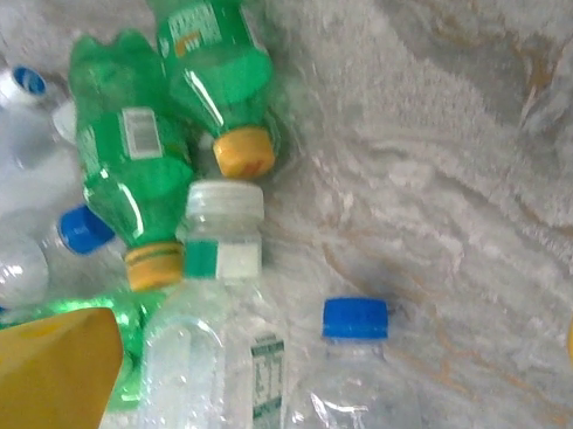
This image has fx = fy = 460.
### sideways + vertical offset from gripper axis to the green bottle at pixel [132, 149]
left 11.4 cm; down 3.1 cm

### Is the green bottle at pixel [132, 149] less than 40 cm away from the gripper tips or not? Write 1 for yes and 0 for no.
1

